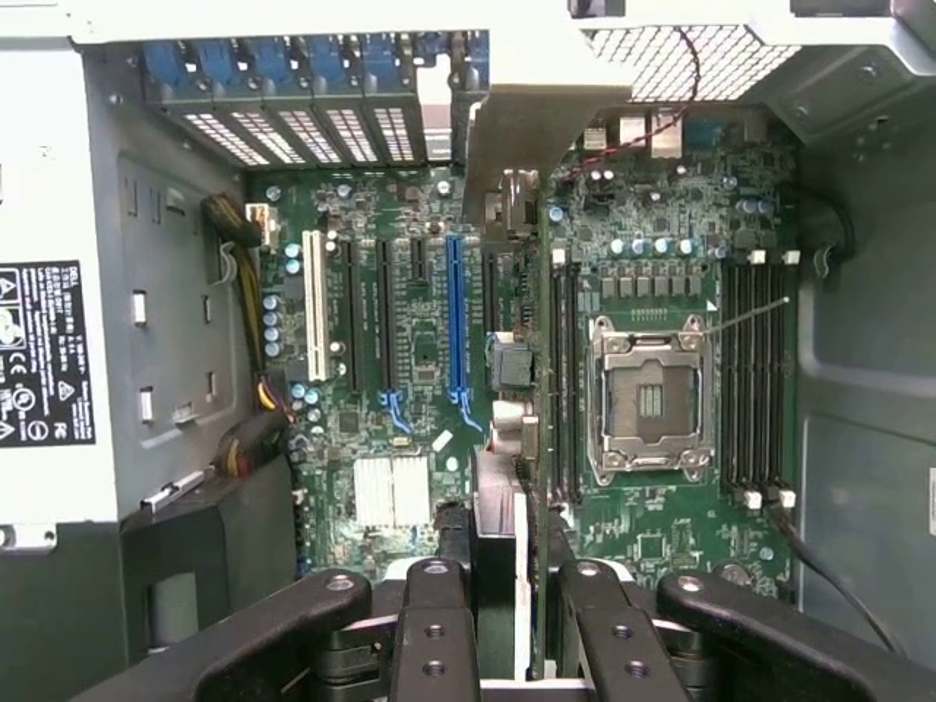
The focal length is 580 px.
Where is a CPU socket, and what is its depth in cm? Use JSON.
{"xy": [648, 388], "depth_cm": 34.6}
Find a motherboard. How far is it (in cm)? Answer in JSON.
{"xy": [411, 347], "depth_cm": 34.4}
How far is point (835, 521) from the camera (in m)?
0.319
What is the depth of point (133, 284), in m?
0.221
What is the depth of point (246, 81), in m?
0.227
